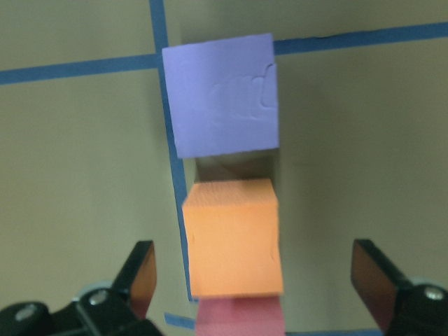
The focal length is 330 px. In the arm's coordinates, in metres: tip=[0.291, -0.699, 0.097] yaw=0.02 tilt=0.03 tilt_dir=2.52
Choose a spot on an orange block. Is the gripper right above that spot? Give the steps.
Orange block: at (231, 216)
Spot straight below the gripper: (251, 218)
Gap right in the picture ~ -0.013 m
Gap up in the picture ~ 0.001 m
Picture right, in the arm's axes = (cos(yaw), sin(yaw)) = (cos(0.02), sin(0.02)) = (1.000, 0.020)
Picture up, in the arm's axes = (-sin(yaw), cos(yaw)) = (-0.020, 1.000)
Move = gap right * picture right + gap up * picture up = -0.013 * (1.000, 0.020) + 0.001 * (-0.020, 1.000) = (-0.013, 0.001) m
New position = tip + move = (0.291, -0.699) + (-0.013, 0.001) = (0.278, -0.698) m
Length of the move = sqrt((-0.013)**2 + 0.001**2) = 0.013 m
Lined up (within 0.02 m)? 0.013 < 0.02, so yes
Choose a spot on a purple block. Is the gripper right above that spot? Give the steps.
Purple block: at (221, 82)
Spot straight below the gripper: (251, 218)
Gap right in the picture ~ -0.016 m
Gap up in the picture ~ 0.080 m
Picture right, in the arm's axes = (cos(yaw), sin(yaw)) = (cos(0.02), sin(0.02)) = (1.000, 0.020)
Picture up, in the arm's axes = (-sin(yaw), cos(yaw)) = (-0.020, 1.000)
Move = gap right * picture right + gap up * picture up = -0.016 * (1.000, 0.020) + 0.080 * (-0.020, 1.000) = (-0.018, 0.080) m
New position = tip + move = (0.291, -0.699) + (-0.018, 0.080) = (0.273, -0.619) m
Length of the move = sqrt((-0.018)**2 + 0.080**2) = 0.082 m
Lined up (within 0.02 m)? 0.082 >= 0.02, so no
